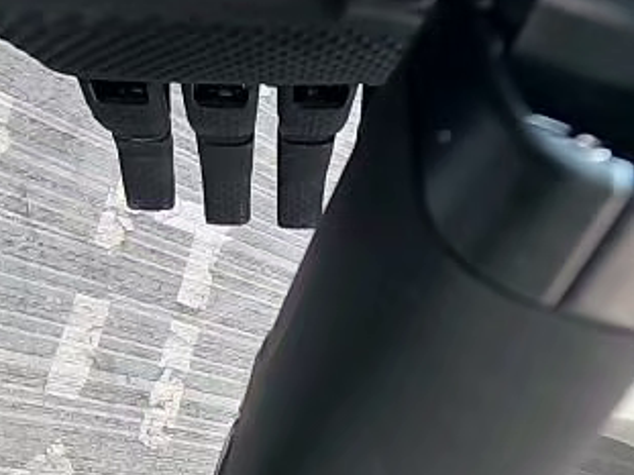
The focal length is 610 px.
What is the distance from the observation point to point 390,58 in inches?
3.04

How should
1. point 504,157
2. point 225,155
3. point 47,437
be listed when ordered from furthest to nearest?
point 47,437, point 225,155, point 504,157

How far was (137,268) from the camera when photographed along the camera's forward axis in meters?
0.674

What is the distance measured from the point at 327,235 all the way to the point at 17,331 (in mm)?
604

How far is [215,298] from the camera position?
742 millimetres

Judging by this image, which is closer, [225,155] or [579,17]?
[579,17]

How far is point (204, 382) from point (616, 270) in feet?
2.331

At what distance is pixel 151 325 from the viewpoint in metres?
0.681

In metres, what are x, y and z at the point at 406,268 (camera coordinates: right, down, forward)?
(0.008, 0.003, 0.056)

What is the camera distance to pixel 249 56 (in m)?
0.080

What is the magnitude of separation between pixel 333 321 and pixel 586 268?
0.024 meters

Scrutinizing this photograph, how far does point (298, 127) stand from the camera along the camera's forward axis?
0.444 feet

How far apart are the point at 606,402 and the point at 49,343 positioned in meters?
0.628

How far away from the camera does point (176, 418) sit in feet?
2.270

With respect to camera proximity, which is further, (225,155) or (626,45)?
(225,155)

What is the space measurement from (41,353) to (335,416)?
2.002 feet

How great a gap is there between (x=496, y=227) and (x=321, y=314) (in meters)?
0.021

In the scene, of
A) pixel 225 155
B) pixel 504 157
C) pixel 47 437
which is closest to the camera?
pixel 504 157

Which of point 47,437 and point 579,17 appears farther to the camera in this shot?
point 47,437

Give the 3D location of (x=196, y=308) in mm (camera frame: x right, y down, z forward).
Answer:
(-146, 86, 723)

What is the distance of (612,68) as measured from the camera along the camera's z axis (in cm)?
5.2

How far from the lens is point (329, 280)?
0.063m

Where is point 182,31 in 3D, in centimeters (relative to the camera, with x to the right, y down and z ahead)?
(-1.6, -2.5, 7.3)
